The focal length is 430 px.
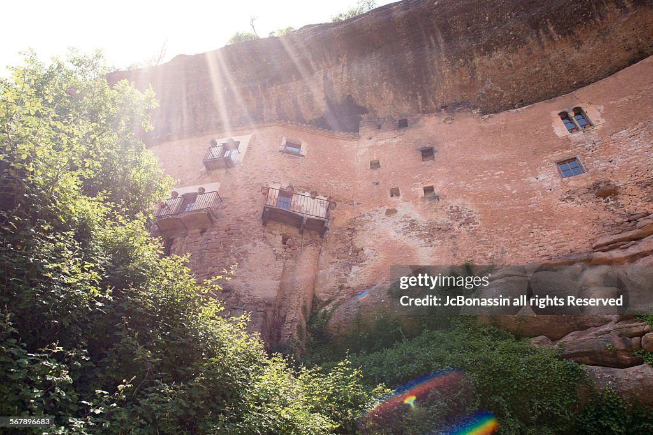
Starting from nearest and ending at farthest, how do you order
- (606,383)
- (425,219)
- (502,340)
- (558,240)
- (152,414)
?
1. (152,414)
2. (606,383)
3. (502,340)
4. (558,240)
5. (425,219)

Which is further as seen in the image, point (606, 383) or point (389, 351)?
point (389, 351)

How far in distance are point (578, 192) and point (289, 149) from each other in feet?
35.6

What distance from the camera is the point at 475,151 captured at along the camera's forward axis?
58.0 ft

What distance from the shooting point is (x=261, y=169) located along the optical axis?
17.0 meters

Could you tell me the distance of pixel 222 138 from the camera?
18.7 metres

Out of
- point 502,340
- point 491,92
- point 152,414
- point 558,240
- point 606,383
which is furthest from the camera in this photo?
point 491,92

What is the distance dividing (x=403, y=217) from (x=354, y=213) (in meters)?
1.92

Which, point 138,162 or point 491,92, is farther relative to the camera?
point 491,92

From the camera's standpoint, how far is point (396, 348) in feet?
37.0

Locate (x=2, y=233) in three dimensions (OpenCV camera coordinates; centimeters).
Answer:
(-523, 26, 693)

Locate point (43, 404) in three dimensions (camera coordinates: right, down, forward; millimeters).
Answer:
(-3656, 2411, 5543)

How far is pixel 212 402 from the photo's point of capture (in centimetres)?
718

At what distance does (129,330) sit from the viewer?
7.27 metres

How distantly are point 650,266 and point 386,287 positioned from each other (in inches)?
267

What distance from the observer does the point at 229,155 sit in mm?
17391

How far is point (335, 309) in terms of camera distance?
13.3 metres

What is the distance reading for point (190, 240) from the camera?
1471cm

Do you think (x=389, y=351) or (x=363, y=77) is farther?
(x=363, y=77)

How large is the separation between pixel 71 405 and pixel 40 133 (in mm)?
5266

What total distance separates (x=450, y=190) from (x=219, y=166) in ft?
30.0

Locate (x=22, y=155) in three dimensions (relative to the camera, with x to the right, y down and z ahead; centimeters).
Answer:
(-535, -108, 754)

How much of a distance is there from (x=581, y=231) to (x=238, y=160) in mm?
12460
